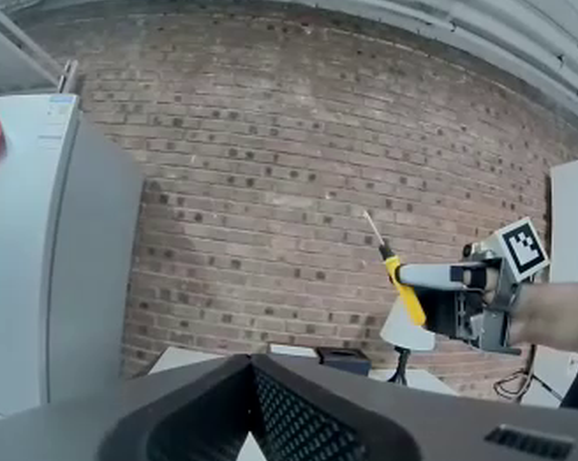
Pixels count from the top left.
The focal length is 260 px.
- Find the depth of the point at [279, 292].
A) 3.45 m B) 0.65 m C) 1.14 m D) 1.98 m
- C
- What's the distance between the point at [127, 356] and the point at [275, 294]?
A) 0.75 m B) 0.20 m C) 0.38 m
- A
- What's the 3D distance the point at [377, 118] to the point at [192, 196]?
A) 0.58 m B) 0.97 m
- B
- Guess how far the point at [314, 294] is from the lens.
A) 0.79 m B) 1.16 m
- B
